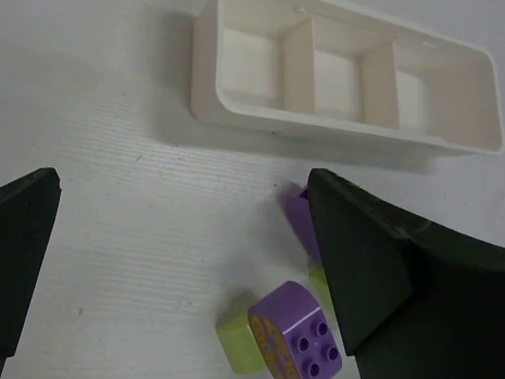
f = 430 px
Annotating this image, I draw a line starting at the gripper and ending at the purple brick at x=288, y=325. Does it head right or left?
right

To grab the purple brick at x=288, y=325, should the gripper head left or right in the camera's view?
right

